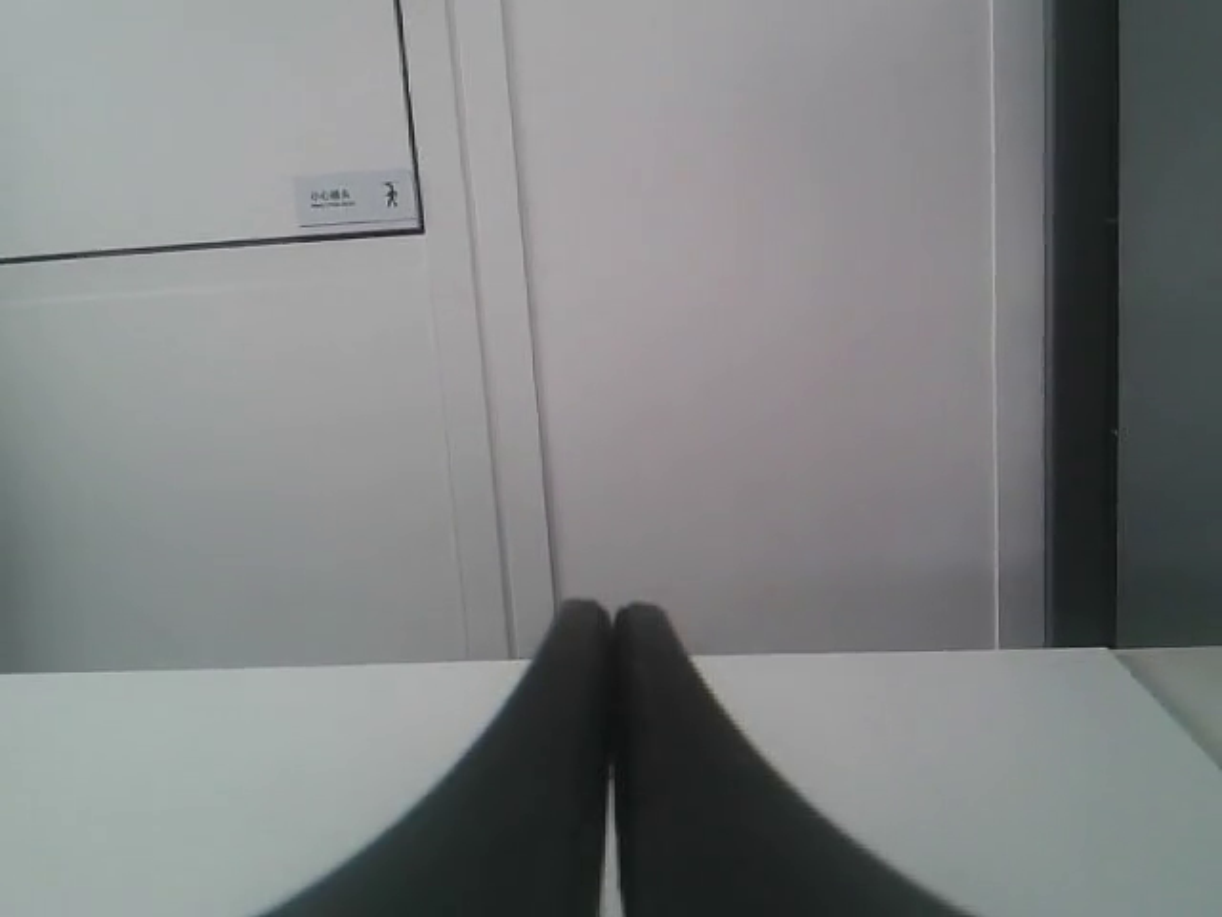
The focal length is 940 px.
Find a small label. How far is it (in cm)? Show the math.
Position in the image: (358, 197)
Edges: (297, 204), (417, 199)
Size in the image = √((417 − 297)² + (204 − 199)²) = 120 px
Physical size ≈ 12.4 cm
Distance = focal length × physical size / size in the image = 940 × 12.4 / 120 = 97.1 cm
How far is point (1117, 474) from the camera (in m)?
0.906
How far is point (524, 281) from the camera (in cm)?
93.4
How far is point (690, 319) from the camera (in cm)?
92.3
